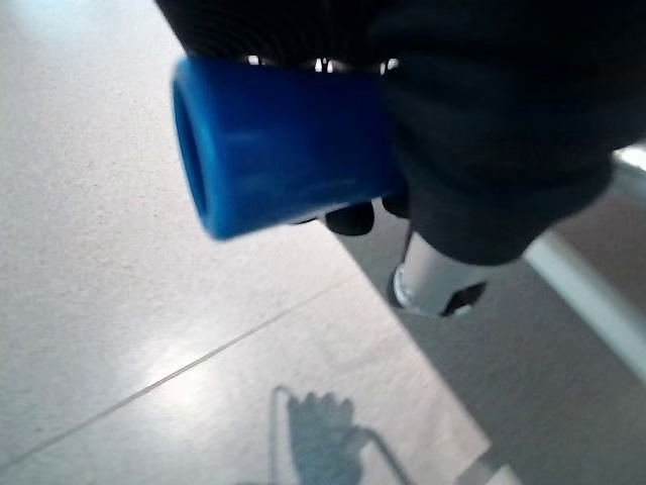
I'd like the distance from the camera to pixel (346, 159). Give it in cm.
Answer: Looks like 7.5 centimeters.
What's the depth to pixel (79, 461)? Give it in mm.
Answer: Its depth is about 262 millimeters.
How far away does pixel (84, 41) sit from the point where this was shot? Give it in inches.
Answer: Maybe 21.3 inches.
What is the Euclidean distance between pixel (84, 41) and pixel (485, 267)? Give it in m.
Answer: Roughly 0.755 meters.
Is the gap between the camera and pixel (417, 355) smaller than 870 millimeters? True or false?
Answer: true
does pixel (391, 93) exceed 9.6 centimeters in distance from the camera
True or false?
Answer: false
